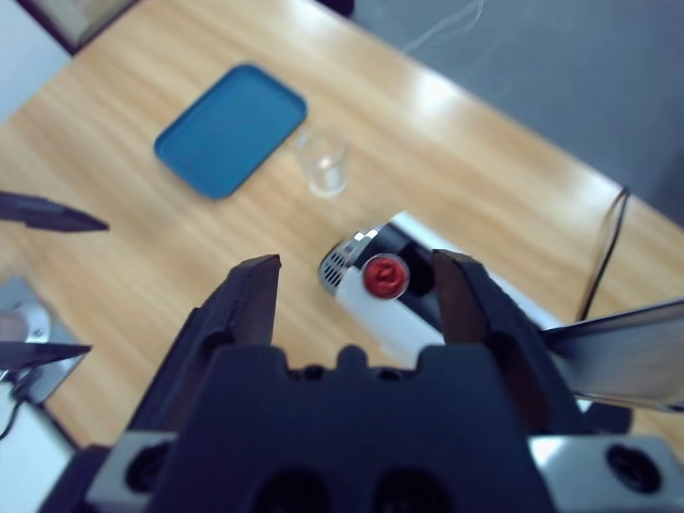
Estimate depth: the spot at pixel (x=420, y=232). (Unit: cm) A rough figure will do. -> Approx. 26 centimeters
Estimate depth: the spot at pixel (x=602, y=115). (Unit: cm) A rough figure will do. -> Approx. 135 centimeters
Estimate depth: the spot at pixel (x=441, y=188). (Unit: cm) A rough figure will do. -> Approx. 49 centimeters
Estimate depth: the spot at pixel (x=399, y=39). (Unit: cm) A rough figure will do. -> Approx. 150 centimeters
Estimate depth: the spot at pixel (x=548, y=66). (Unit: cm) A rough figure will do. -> Approx. 143 centimeters
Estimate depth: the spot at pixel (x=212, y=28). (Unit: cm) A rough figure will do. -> Approx. 59 centimeters
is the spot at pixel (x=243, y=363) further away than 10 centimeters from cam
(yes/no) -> No
